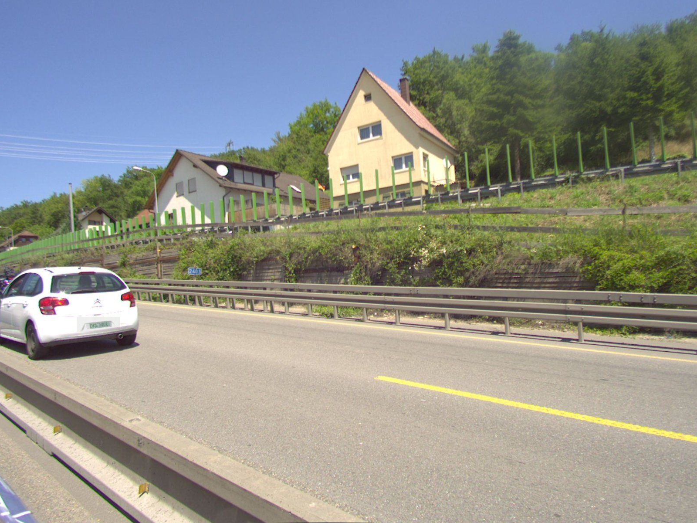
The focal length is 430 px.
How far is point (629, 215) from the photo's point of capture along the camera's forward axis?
1111 cm

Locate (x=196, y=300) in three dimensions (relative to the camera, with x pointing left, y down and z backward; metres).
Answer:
(5.77, 1.43, -16.23)

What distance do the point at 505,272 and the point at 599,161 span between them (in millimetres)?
28786

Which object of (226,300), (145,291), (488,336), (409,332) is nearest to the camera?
(145,291)

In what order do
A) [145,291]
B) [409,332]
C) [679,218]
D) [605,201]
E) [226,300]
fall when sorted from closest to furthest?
[145,291], [409,332], [679,218], [605,201], [226,300]

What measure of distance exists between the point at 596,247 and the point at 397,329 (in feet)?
15.2

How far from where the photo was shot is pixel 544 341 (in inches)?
326

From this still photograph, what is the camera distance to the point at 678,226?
10.1m

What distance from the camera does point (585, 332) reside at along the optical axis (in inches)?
322

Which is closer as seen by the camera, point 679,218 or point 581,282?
point 581,282

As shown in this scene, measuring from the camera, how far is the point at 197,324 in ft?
36.9

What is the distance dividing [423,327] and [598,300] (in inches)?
143

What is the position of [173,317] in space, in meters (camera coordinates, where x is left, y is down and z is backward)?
(2.85, 0.88, -6.95)

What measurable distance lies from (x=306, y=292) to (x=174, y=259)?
309 inches

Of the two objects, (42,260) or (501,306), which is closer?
(501,306)

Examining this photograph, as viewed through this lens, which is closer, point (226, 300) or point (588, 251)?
point (588, 251)

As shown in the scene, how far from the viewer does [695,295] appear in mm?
7240

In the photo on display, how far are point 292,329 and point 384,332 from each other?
7.06 ft

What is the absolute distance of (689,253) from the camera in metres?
8.53

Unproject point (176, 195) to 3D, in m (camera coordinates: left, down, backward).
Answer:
(17.19, -6.40, -42.59)

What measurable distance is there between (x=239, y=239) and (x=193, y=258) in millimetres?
2988

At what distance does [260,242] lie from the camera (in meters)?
16.3

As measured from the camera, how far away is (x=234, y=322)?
1146 centimetres
